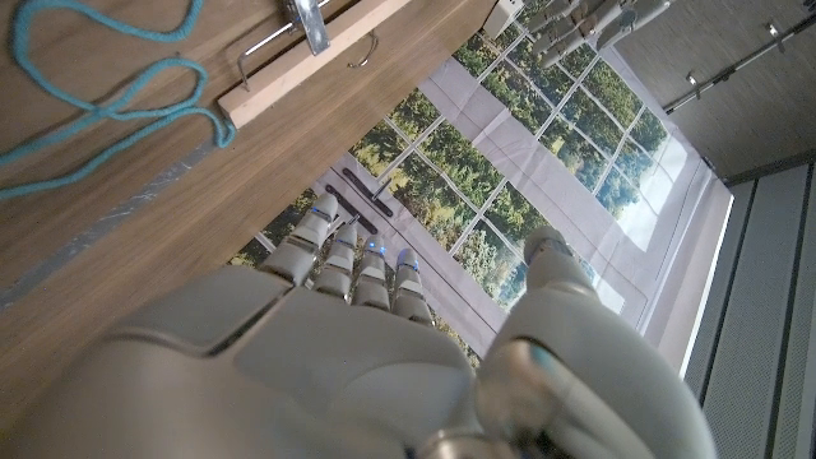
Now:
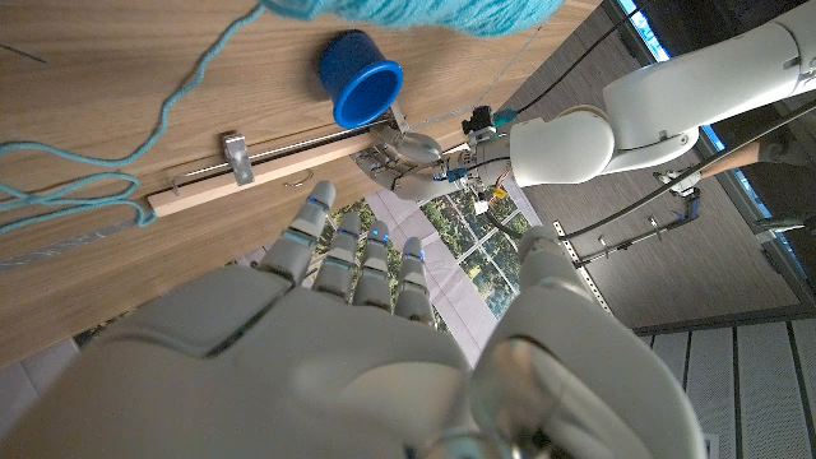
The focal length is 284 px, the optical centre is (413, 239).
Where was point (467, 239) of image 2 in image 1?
[541, 108]
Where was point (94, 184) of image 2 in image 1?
[159, 81]
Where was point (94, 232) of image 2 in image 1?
[180, 162]
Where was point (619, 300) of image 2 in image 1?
[712, 148]
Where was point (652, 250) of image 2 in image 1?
[766, 70]
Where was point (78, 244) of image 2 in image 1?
[170, 180]
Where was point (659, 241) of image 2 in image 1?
[780, 54]
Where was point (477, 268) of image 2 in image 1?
[559, 140]
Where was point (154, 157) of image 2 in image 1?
[211, 24]
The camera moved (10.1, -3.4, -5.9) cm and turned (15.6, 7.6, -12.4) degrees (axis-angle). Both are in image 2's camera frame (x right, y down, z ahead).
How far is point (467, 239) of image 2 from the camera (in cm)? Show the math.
In image 1: (541, 108)
Lens distortion: small, but non-square pixels can throw off triangulation
Depth by eye ≈ 90.2 cm
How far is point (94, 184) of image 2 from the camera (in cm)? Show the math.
In image 1: (159, 81)
Lens distortion: small, but non-square pixels can throw off triangulation
Depth by eye ≈ 23.2 cm
